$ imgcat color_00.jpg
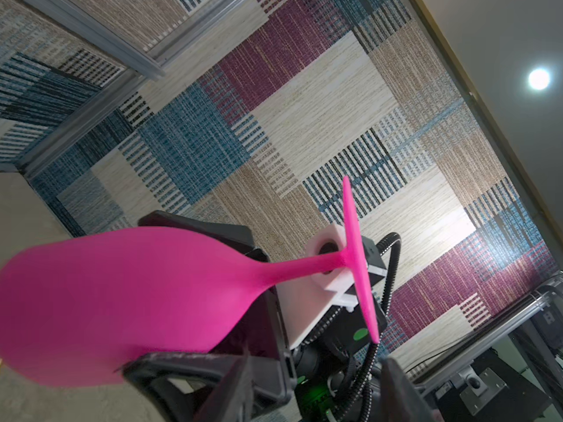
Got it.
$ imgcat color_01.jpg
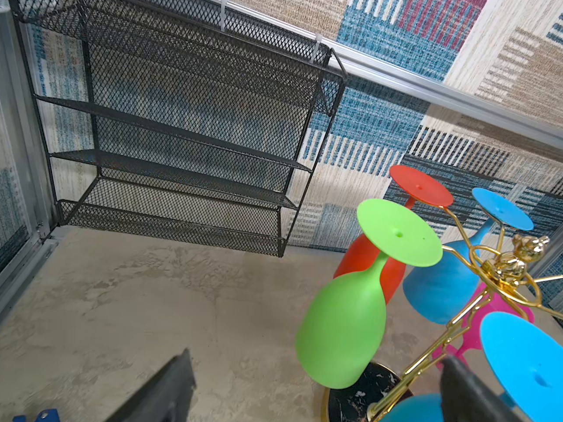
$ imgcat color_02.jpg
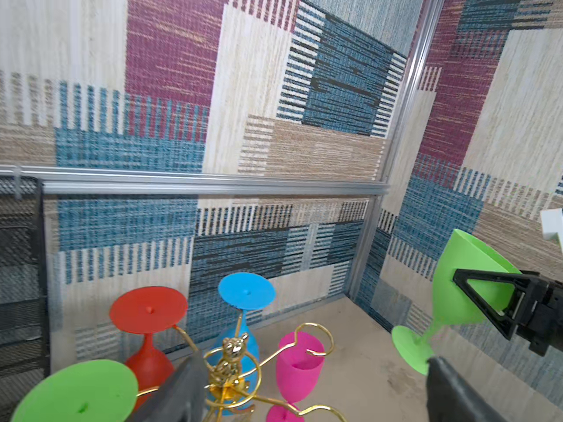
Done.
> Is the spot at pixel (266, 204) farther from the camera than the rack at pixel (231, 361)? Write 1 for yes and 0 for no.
1
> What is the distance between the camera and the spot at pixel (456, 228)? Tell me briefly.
Somewhere near 29 inches.
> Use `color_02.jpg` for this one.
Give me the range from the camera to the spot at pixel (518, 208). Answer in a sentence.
I'd estimate 24 inches.
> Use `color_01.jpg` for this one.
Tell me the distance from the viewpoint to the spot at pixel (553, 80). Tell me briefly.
Around 20 inches.
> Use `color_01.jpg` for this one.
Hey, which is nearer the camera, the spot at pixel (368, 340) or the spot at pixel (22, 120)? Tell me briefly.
The spot at pixel (368, 340).
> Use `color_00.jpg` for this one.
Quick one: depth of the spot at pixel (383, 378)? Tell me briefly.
Depth: 4 inches.
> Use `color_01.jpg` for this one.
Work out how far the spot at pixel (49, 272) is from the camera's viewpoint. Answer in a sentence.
It's roughly 19 inches from the lens.
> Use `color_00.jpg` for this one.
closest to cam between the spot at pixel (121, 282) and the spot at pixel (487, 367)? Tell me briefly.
the spot at pixel (121, 282)
